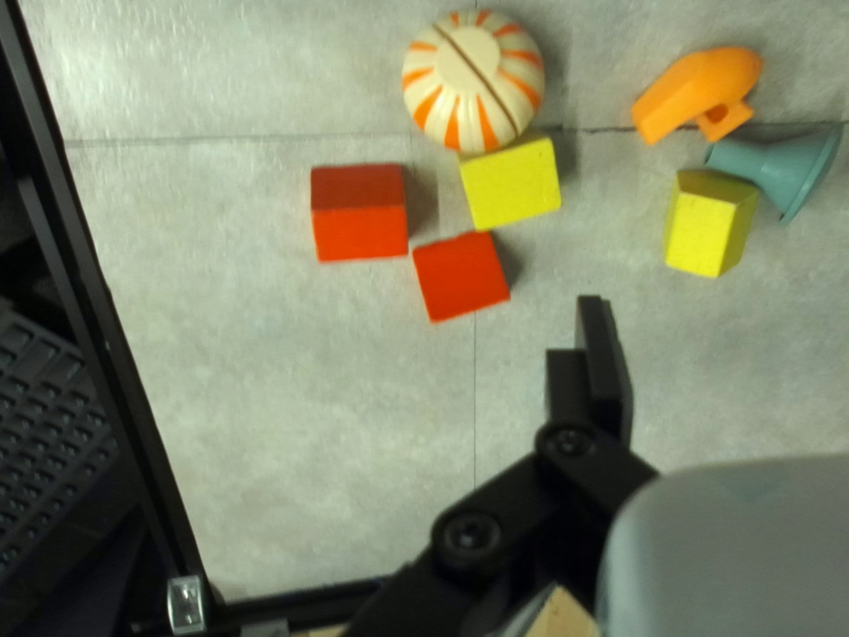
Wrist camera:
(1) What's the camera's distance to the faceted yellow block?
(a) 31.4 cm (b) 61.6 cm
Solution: (a)
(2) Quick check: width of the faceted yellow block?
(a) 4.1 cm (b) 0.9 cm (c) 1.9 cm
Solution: (a)
